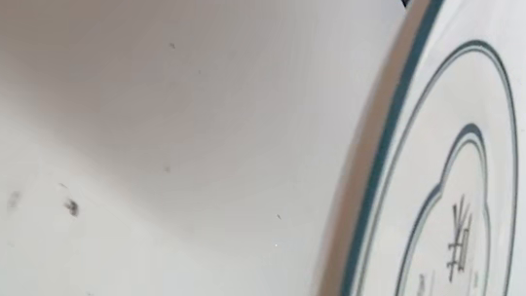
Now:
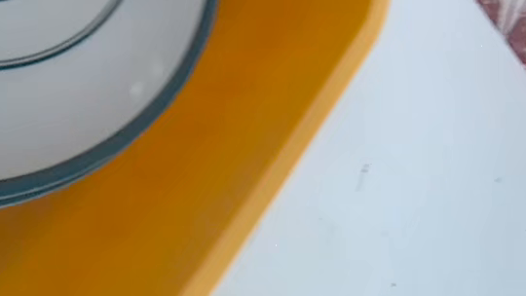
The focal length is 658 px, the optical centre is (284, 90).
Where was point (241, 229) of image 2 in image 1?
out of view
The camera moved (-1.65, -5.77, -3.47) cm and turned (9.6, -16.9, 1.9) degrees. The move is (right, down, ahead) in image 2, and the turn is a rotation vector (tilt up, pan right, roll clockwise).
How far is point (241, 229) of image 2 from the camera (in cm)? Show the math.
Same point in image 1: out of view, so can't triangulate
Depth ≈ 17.6 cm
